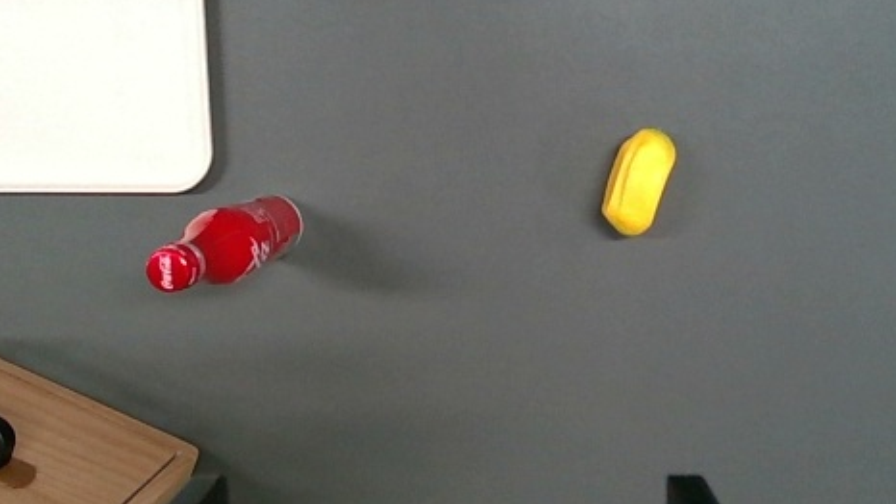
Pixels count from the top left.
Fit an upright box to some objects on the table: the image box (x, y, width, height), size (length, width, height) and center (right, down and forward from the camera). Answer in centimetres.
red soda bottle: [146, 196, 156, 96], [5.5, 4.3, 17.3], [-14.6, -1.2, 53.3] cm

